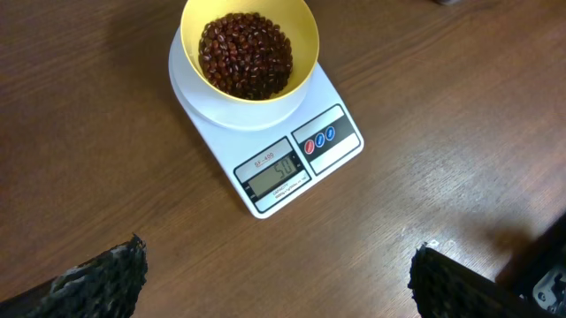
* **the white scale at (340,145) along-axis offset from the jaw tips:** 22.9 cm.
* **fingertip distance (the pale yellow bowl at (304,35)):** 23.6 cm.
* **the white scale at (340,145) L/R of the jaws:** Right.
